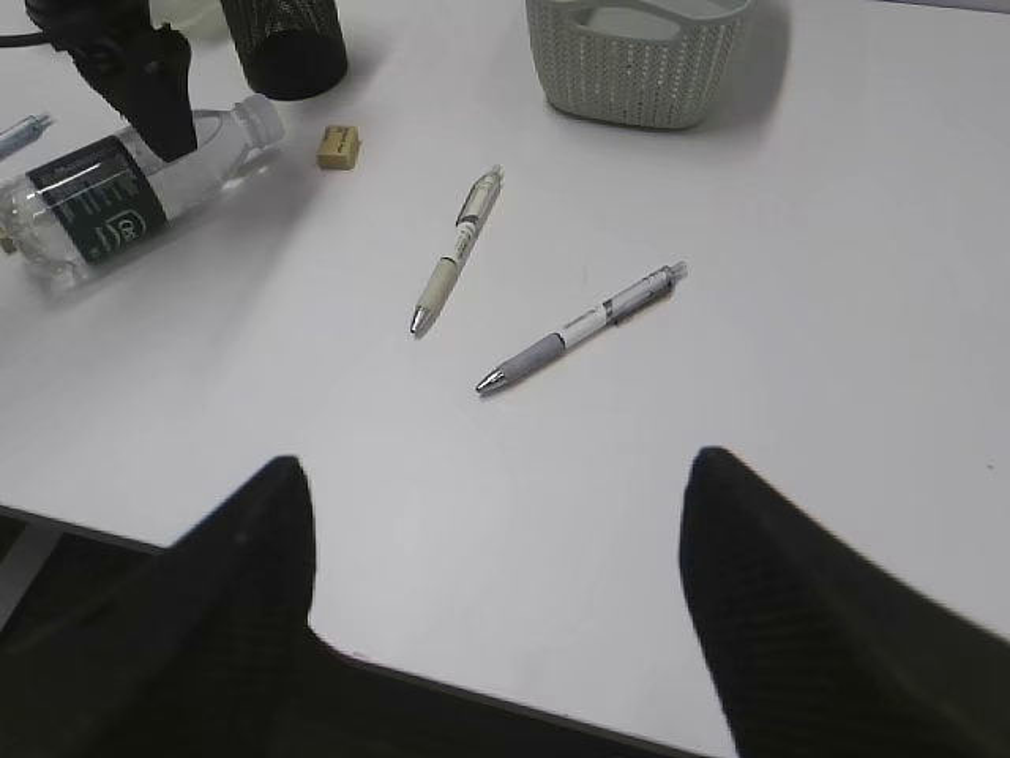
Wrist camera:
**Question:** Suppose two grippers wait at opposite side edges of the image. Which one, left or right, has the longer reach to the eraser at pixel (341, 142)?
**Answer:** right

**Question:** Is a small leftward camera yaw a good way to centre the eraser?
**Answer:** yes

